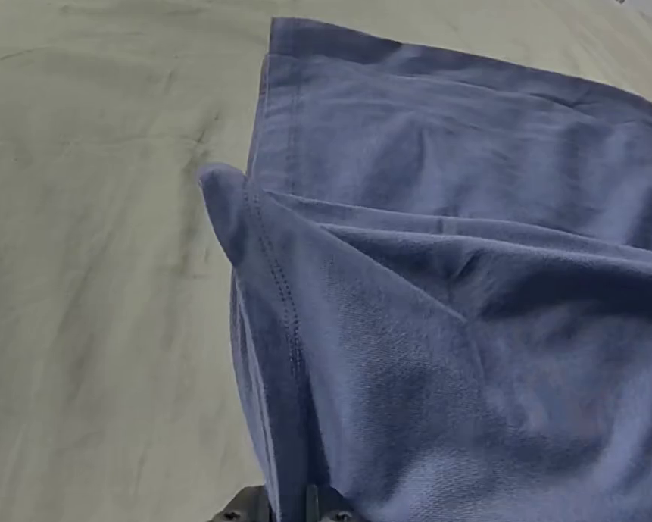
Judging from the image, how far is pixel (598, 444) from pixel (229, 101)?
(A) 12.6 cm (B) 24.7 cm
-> B
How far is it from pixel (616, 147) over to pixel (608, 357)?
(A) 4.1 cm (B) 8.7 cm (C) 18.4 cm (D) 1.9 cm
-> C
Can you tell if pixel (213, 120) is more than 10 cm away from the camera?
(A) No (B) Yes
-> B
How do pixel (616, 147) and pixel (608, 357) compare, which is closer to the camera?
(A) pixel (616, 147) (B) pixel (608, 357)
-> B
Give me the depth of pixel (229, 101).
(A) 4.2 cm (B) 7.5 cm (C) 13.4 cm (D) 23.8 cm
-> D
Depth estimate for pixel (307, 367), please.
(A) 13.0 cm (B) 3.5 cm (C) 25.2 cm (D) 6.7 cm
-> A
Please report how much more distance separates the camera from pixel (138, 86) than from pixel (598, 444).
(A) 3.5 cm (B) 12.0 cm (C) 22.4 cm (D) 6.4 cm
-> B
